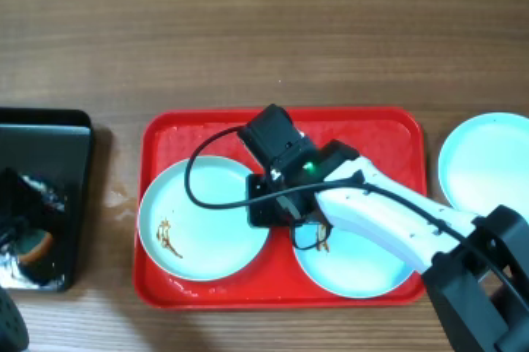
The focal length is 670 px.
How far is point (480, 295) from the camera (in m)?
0.505
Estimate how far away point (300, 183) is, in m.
0.660
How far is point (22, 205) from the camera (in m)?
0.841
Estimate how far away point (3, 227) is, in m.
0.823
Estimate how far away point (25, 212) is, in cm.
83.8
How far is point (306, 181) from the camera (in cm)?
65.8
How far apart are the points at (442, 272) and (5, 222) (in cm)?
57.3
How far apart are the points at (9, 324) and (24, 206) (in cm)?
36.5
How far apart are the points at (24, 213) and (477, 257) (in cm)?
58.4
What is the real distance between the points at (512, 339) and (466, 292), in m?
0.058
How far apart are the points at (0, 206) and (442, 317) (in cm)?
54.4
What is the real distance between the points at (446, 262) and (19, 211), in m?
0.580
